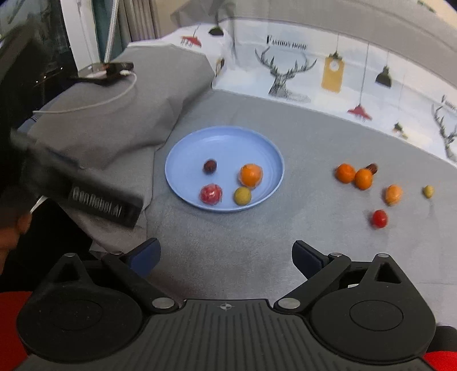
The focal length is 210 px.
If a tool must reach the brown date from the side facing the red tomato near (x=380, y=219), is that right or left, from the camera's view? right
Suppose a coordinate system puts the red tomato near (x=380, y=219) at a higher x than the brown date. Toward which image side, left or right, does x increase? right
